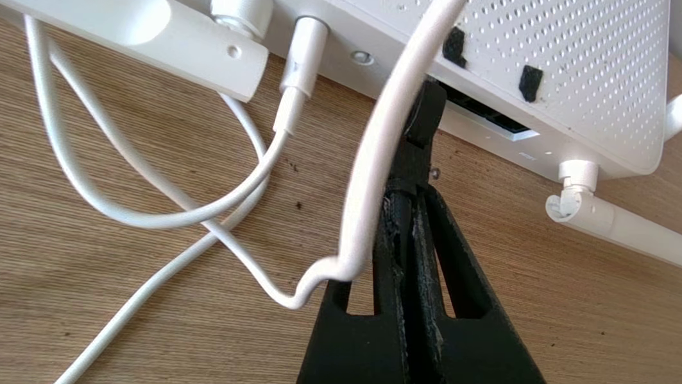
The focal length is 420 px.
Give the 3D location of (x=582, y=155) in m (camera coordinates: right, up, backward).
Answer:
(0.093, 0.014, -0.155)

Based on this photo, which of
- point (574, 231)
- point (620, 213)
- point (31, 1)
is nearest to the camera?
point (31, 1)

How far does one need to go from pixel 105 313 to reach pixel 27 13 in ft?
0.221

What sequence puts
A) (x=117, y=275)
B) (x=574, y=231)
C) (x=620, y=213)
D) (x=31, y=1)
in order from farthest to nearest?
(x=574, y=231) > (x=620, y=213) > (x=117, y=275) > (x=31, y=1)

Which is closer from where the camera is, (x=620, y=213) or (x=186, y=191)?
(x=186, y=191)

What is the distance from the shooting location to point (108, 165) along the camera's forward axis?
108 mm

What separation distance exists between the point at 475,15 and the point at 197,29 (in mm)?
80

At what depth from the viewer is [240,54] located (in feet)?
0.325

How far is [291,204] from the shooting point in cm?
12.9

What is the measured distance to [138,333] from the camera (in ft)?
0.346

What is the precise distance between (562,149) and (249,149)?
0.378 ft

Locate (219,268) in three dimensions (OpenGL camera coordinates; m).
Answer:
(-0.034, -0.022, -0.117)

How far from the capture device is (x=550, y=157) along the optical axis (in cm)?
16.3

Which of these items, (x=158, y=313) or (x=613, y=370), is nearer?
(x=158, y=313)

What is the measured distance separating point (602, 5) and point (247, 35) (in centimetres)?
13.4

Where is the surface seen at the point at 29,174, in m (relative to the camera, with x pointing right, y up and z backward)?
(-0.073, 0.004, -0.100)

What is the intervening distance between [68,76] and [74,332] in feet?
0.199

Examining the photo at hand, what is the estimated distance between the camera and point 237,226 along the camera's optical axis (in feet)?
0.394

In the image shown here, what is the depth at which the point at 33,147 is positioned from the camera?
0.101m

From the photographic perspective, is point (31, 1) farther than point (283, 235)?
No

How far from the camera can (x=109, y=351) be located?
0.335ft

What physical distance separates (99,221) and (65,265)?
1.3cm

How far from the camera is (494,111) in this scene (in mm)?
148
